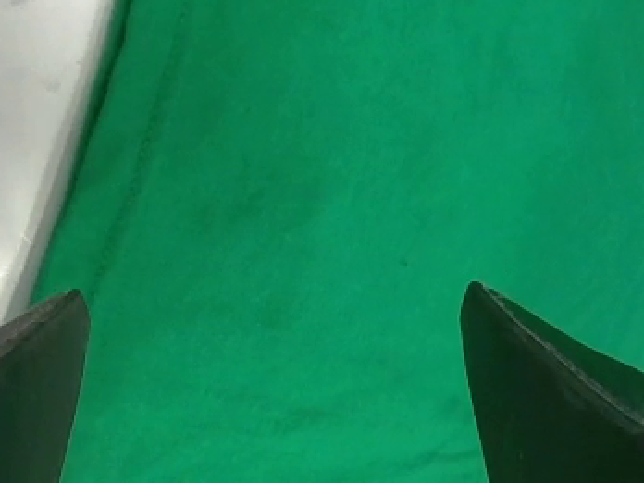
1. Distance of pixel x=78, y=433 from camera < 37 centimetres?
Yes.
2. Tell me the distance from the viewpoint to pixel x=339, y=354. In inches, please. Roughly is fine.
10
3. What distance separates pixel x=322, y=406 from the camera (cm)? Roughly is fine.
25
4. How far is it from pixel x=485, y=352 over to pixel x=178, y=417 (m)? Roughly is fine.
0.11
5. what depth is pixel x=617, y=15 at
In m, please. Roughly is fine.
0.29
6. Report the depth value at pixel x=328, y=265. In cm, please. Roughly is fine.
23
